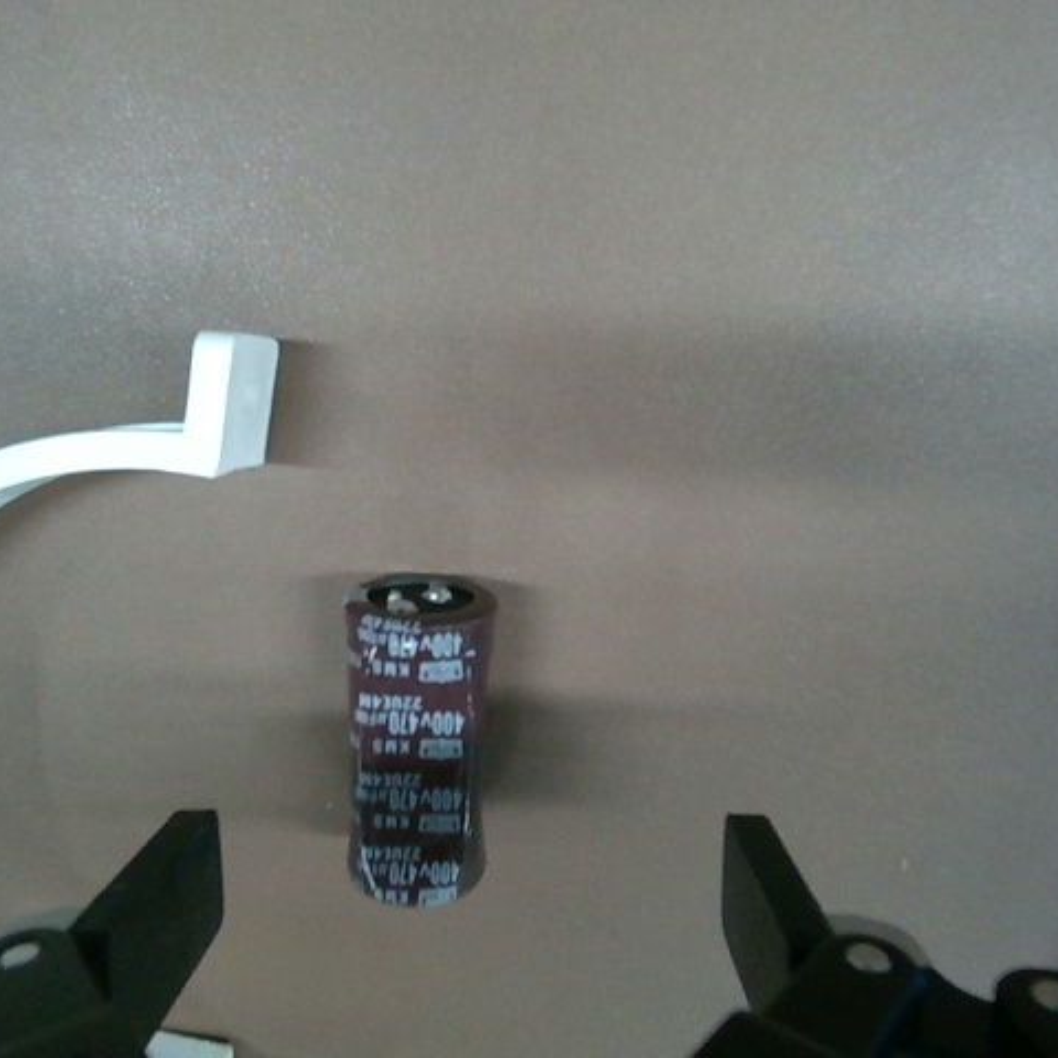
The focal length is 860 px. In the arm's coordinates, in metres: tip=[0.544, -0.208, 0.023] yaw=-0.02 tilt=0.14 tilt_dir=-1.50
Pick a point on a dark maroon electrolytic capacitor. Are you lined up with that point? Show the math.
Dark maroon electrolytic capacitor: at (413, 739)
Where the gripper would land: (472, 846)
Gap right in the image ≈ -0.010 m
Gap up in the image ≈ 0.025 m
Image right, in the arm's axes = (cos(yaw), sin(yaw)) = (cos(-0.02), sin(-0.02)) = (1.000, -0.020)
Image up, in the arm's axes = (-sin(yaw), cos(yaw)) = (0.020, 1.000)
Move = gap right · image right + gap up · image up = -0.010 · (1.000, -0.020) + 0.025 · (0.020, 1.000) = (-0.009, 0.025) m
Target = tip + move = (0.544, -0.208) + (-0.009, 0.025) = (0.535, -0.183) m
Distance to move = √((-0.009)² + 0.025²) = 0.027 m
Lined up (within 0.02 m)? 0.027 ≥ 0.02, so no
